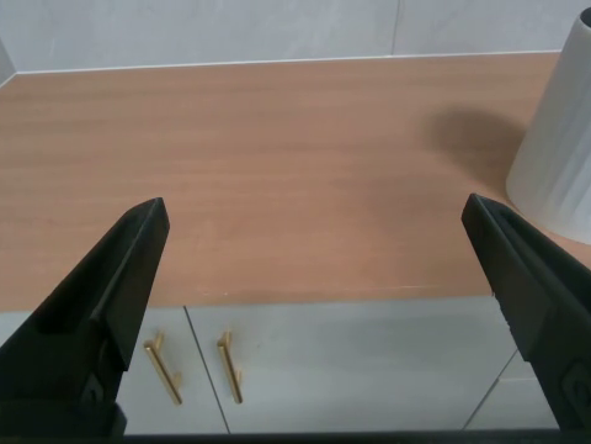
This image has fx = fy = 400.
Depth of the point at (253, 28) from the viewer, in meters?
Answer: 0.785 m
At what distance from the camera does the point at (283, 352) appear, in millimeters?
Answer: 475 mm
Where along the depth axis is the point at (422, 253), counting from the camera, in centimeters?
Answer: 41.8 cm
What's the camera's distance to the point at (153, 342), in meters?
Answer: 0.433 m
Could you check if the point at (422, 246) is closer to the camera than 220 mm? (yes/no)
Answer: no
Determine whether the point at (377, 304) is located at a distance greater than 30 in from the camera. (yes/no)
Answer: no
